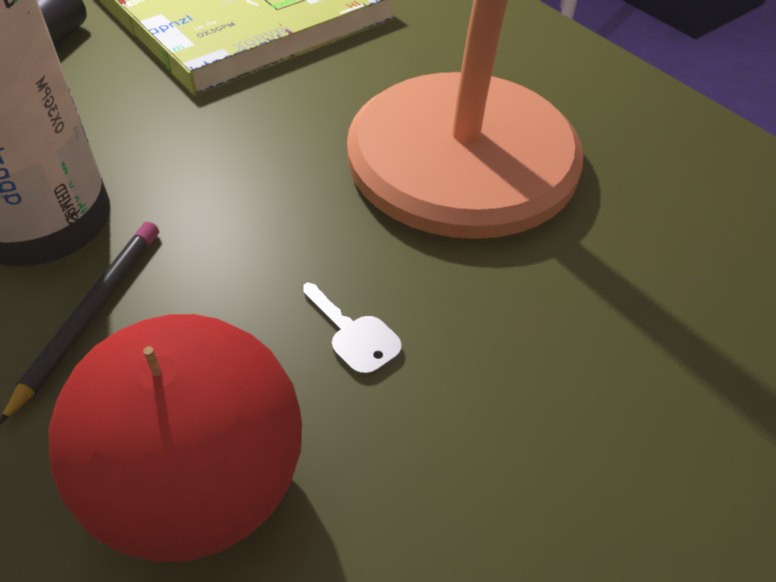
From the camera, how far is the key at (358,338)?
A. 74 mm
B. 145 mm
C. 553 mm
D. 283 mm

D. 283 mm

Q: distance between the key at (358,338) and the pen at (80,319)?
A. 60 mm
B. 109 mm
C. 33 mm
D. 18 mm

B. 109 mm

In this picture, how far from the camera is the point at (222,201)?
A. 212 mm
B. 336 mm
C. 134 mm

B. 336 mm

Between the point at (34,17) and the point at (103,191), what's closest to the camera?
A. the point at (103,191)
B. the point at (34,17)

B. the point at (34,17)

camera to the point at (438,552) distance pls
A. 472 mm
B. 1942 mm
C. 233 mm
D. 957 mm

C. 233 mm

